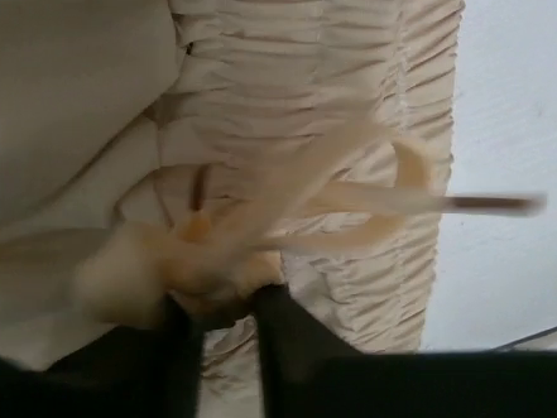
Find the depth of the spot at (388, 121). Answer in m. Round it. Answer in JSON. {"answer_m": 0.13}
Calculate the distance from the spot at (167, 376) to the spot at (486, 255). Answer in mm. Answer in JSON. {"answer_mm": 136}
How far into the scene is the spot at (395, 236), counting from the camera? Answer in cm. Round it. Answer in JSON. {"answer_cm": 16}
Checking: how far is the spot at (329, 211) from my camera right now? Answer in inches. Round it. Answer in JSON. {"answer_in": 5}
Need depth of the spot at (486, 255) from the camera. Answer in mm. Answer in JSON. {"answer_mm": 188}
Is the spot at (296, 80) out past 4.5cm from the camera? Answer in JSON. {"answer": true}
